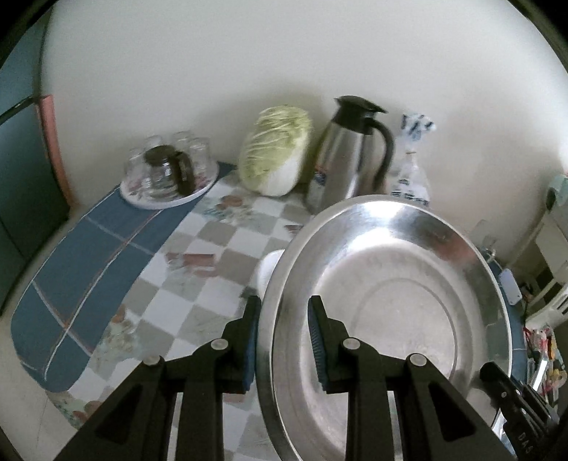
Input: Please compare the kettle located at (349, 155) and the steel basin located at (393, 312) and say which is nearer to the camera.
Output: steel basin
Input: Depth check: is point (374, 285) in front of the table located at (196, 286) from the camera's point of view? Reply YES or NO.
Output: YES
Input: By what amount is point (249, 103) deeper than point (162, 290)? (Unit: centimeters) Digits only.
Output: 18.9
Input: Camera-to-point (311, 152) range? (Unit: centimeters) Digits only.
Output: 47.7
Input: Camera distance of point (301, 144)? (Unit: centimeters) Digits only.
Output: 42.7
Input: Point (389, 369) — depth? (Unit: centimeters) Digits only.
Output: 6.4
